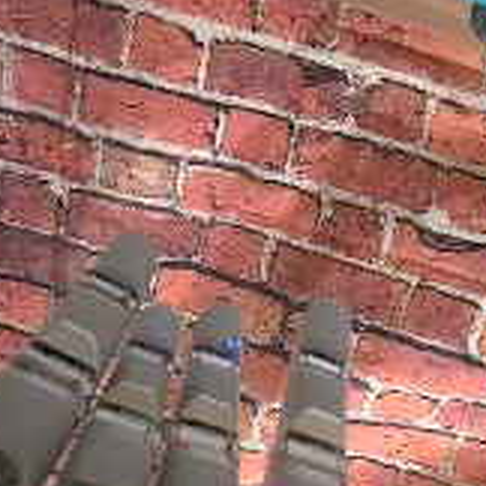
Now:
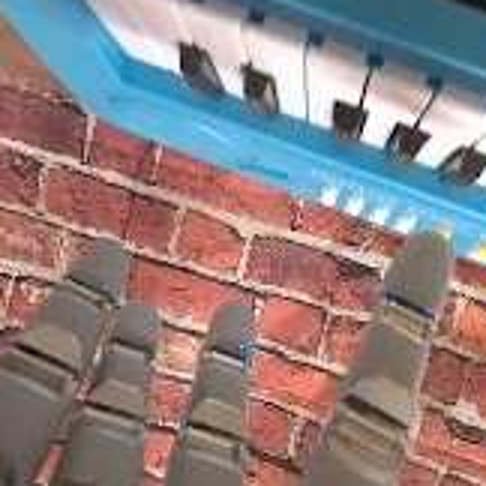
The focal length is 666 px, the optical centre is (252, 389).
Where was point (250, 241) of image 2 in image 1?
[208, 46]
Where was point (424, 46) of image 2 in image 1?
out of view
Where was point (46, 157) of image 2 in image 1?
out of view
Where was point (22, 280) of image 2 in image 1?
out of view
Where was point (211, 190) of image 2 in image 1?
out of view
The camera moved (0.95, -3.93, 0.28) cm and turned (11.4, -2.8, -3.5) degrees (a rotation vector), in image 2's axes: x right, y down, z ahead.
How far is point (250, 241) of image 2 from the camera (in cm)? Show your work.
Same point in image 1: (208, 46)
Lens distortion: small, but non-square pixels can throw off triangulation
Estimated depth ≈ 86.3 cm
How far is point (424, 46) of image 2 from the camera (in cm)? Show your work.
Same point in image 1: out of view, so can't triangulate
Estimated depth ≈ 15.5 cm
